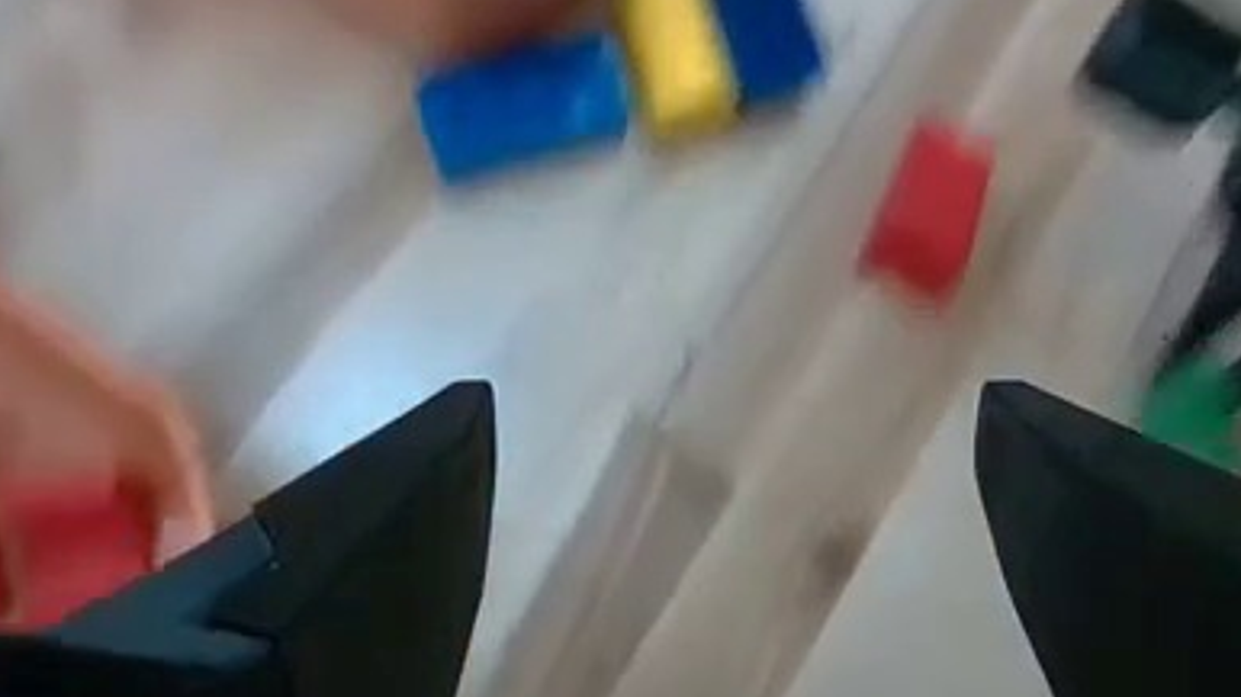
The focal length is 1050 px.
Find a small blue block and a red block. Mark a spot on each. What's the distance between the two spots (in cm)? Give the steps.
Small blue block: at (532, 104), depth: about 32.9 cm
Red block: at (924, 232), depth: about 32.9 cm
Difference in the image plane: about 13.0 cm
Depth difference = 32.9 - 32.9 = 0.0 cm
Distance = sqrt(difference in the image plane^2 + depth difference^2) = sqrt(13.0^2 + 0.0^2) = 13.0 cm
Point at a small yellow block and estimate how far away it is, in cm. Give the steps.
Position in the image: (673, 36)
Edge pixels: (624, 46), (714, 22)
Apparent span = sqrt((714 - 624)^2 + (46 - 22)^2) = 93 px
Actual span: about 3.0 cm
Depth = focal length * actual span / apparent span = 1050 * 3.0 / 93 = 33.9 cm
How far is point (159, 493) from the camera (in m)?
0.288
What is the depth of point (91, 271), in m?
0.317
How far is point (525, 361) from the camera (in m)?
0.325
